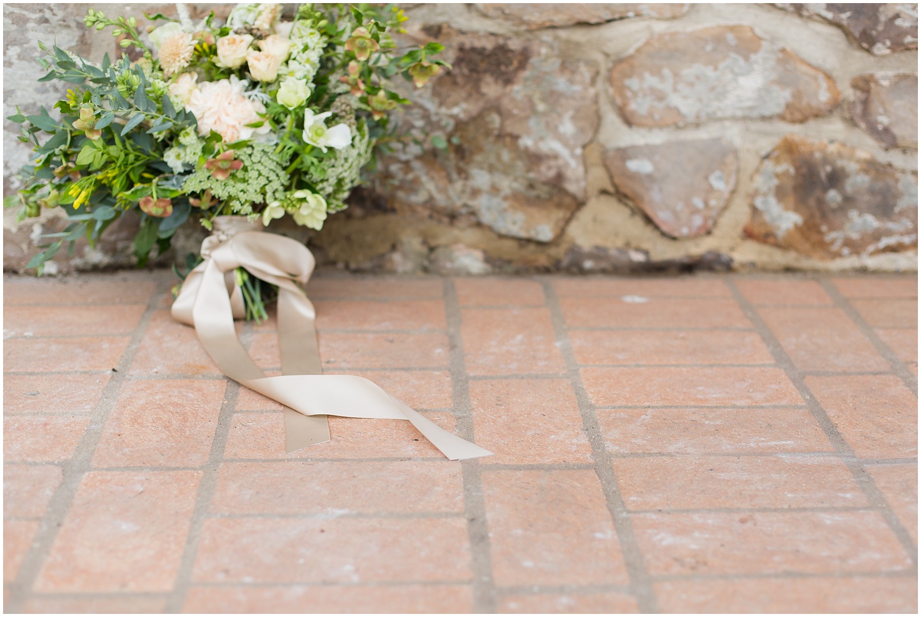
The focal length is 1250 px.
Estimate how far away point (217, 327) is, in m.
1.324
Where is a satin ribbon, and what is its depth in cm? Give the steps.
Position in the image: (296, 338)
Endpoints: (202, 255), (473, 458)
Size in the image = √((473 - 202)² + (458 - 255)²) = 339 px
Real size ≈ 35.7 cm
Distance = focal length × real size / size in the image = 1250 × 35.7 / 339 = 131.6 cm
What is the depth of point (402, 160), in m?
1.493
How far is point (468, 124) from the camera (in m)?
1.479
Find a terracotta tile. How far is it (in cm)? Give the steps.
Position in the image: (330, 600)
Endpoints: (186, 600), (471, 598)
Size in the image = √((471 - 186)² + (600 - 598)²) = 285 px
Real size ≈ 22.3 cm
Distance = focal length × real size / size in the image = 1250 × 22.3 / 285 = 97.8 cm
